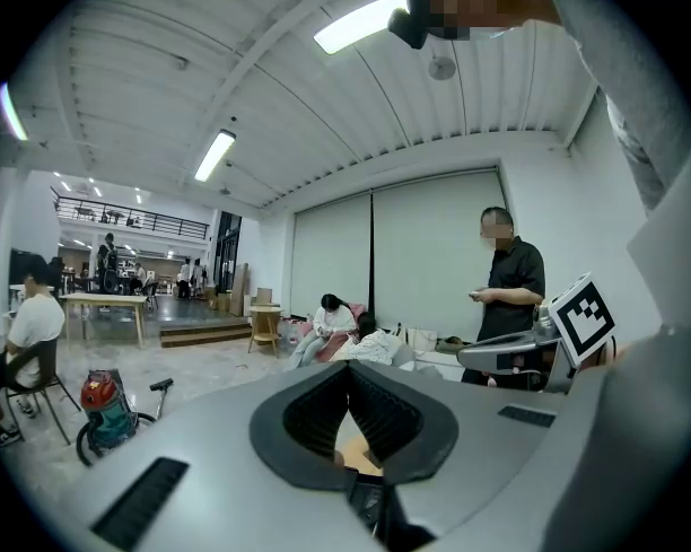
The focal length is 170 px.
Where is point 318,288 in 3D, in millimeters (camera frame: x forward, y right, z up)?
(2875, -451, -212)

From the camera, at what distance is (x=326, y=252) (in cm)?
284.3

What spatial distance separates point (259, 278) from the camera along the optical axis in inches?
141.29

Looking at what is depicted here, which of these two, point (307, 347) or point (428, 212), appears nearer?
point (307, 347)

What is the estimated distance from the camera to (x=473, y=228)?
5.514 feet

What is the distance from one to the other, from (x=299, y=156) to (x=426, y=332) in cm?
282.5

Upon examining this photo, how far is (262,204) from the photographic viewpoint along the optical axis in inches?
138.98

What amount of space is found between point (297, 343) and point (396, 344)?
150.6 cm

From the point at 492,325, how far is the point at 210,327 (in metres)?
3.870

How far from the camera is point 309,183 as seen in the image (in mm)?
2816

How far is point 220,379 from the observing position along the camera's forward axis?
143.6 cm

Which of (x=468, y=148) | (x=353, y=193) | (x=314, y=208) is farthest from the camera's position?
(x=314, y=208)

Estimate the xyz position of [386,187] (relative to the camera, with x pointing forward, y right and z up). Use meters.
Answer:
(2.307, 0.601, 1.289)

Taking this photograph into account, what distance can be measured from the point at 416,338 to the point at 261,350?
7.402 feet

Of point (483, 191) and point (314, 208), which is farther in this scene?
point (314, 208)

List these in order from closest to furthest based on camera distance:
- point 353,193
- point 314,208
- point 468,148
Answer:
1. point 468,148
2. point 353,193
3. point 314,208

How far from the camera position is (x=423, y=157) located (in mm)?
1770

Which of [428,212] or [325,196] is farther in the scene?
[325,196]

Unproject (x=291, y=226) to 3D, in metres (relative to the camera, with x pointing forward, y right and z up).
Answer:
(3.304, -1.083, 1.009)

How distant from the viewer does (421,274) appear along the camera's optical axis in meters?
1.997

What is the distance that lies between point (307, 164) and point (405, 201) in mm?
1557

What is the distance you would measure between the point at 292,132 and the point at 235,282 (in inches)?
137.23

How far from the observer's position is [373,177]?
2171mm
